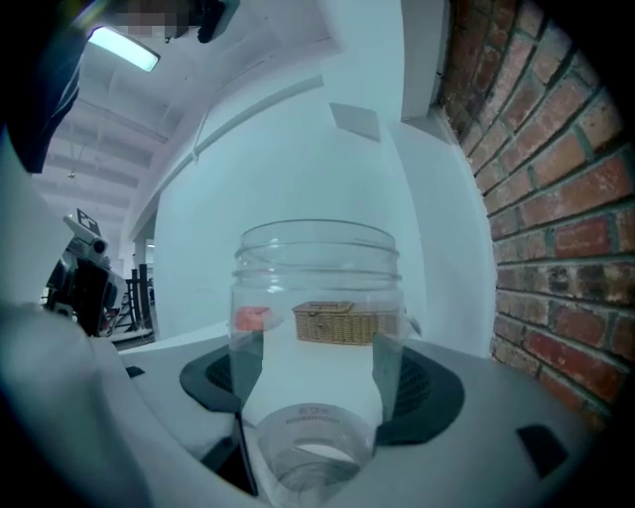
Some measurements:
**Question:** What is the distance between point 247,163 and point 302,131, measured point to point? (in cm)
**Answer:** The vector from point 247,163 to point 302,131 has a length of 36.2 cm.

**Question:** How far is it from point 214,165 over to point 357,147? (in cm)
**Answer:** The segment joining point 214,165 and point 357,147 has a length of 100.4 cm.

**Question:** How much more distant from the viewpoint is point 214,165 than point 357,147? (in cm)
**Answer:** The additional distance from the camera to point 214,165, beyond point 357,147, is 33.0 cm.

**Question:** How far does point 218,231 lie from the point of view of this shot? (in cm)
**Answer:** From where the picture was taken, point 218,231 is about 78.9 cm away.

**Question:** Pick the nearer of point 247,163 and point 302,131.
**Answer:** The nearer to the camera, of point 247,163 and point 302,131, is point 302,131.

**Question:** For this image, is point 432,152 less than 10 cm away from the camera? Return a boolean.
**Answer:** false

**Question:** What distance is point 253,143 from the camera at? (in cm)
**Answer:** The depth of point 253,143 is 75.5 cm.

